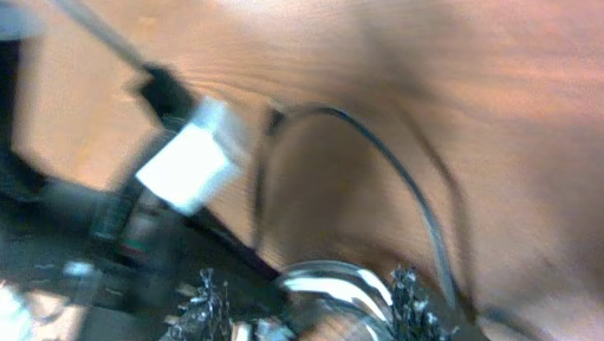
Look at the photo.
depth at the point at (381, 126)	25 centimeters
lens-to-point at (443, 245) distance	19 centimeters
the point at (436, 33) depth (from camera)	25 centimeters
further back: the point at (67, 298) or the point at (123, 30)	The point at (123, 30)
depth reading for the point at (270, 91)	37 centimeters
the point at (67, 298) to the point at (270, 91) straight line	25 centimeters
